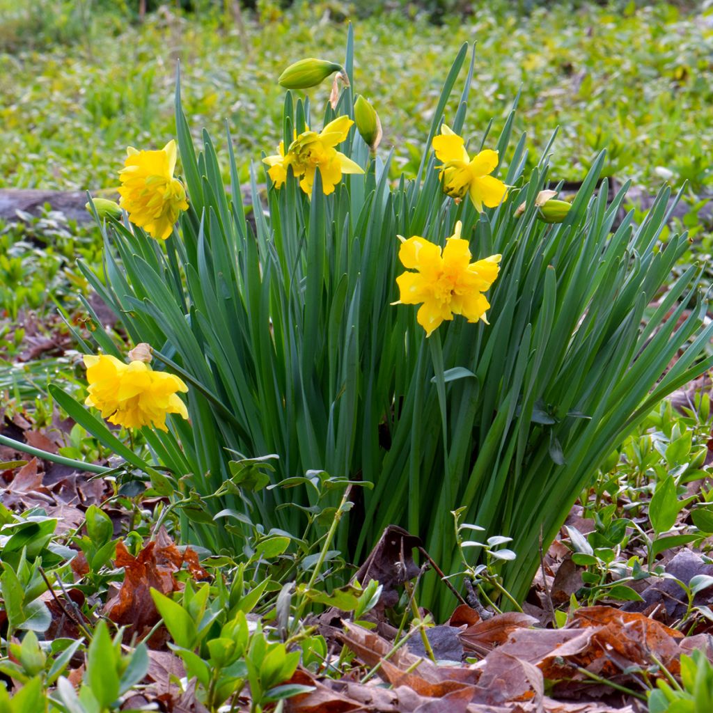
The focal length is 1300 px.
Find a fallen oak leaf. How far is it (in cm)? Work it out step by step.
Pixel: (139, 589)
Opposite edges: (128, 636), (150, 542)
Size in pixels = sqrt((150 - 128)**2 + (636 - 542)**2) = 97 px
Physical size ~ 6.9 cm
Distance = focal length * physical size / size in pixels = 1300 * 6.9 / 97 = 92.5 cm
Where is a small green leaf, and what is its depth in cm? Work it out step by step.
Pixel: (102, 667)
Opposite edges: (99, 621), (105, 707)
Size in pixels = sqrt((105 - 99)**2 + (707 - 621)**2) = 86 px
Physical size ~ 4.7 cm
Distance = focal length * physical size / size in pixels = 1300 * 4.7 / 86 = 71.0 cm
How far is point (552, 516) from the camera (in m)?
1.019
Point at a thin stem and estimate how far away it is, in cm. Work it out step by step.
Pixel: (322, 556)
Opposite edges: (290, 634), (349, 484)
Size in pixels = sqrt((349 - 290)**2 + (634 - 484)**2) = 161 px
Physical size ~ 10.3 cm
Distance = focal length * physical size / size in pixels = 1300 * 10.3 / 161 = 83.2 cm
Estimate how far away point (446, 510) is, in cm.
96.7
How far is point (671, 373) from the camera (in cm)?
99.3
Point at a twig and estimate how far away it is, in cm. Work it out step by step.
Pixel: (544, 582)
Opposite edges: (539, 526), (554, 626)
Size in pixels = sqrt((554 - 539)**2 + (626 - 526)**2) = 101 px
Physical size ~ 7.6 cm
Distance = focal length * physical size / size in pixels = 1300 * 7.6 / 101 = 97.8 cm
